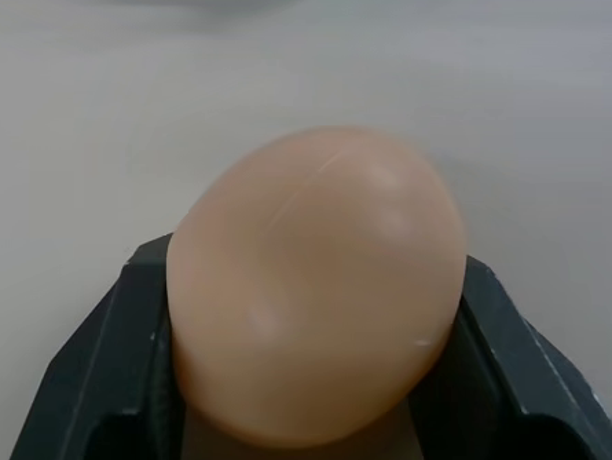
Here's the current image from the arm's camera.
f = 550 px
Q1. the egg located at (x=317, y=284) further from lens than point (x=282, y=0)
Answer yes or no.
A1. no

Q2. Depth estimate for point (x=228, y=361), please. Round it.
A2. 6 centimetres

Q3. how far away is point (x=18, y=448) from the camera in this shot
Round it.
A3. 6 centimetres

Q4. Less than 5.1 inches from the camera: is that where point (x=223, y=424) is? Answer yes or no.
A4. yes

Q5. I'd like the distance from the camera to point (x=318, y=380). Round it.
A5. 6 centimetres

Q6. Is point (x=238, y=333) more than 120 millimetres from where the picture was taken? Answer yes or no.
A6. no

